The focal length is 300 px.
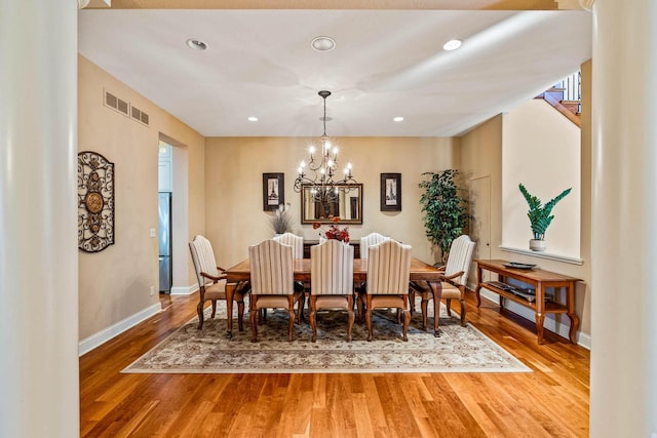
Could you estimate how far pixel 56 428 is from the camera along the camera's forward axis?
3.31ft

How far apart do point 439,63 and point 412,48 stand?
41 cm

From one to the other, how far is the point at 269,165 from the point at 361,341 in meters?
3.75

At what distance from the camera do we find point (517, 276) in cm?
324

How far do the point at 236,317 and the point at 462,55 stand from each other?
3.84m

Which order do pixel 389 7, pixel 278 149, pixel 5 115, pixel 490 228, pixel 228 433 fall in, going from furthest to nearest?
pixel 278 149 > pixel 490 228 > pixel 389 7 > pixel 228 433 > pixel 5 115

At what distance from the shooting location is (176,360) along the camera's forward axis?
8.75ft

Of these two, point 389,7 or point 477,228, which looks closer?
point 389,7

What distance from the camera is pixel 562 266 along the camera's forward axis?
3211mm

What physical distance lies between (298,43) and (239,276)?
228 cm

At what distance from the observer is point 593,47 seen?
1.21 m

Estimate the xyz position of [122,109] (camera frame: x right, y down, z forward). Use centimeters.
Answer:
(-235, -125, 339)

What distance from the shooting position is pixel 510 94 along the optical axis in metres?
3.66

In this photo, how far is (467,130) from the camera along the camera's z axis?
17.2ft

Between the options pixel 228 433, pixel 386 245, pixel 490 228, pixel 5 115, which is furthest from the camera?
pixel 490 228

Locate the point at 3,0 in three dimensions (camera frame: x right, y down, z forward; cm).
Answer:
(-101, -68, 92)

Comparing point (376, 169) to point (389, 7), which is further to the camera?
point (376, 169)

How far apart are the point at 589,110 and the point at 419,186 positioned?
2901 millimetres

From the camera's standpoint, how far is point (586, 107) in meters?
2.90

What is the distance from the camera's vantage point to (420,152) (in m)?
5.68

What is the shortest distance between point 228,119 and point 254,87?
1.37 meters

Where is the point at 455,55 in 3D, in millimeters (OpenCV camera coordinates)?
(1164, -1499, 2725)

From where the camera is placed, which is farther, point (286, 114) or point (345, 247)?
point (286, 114)
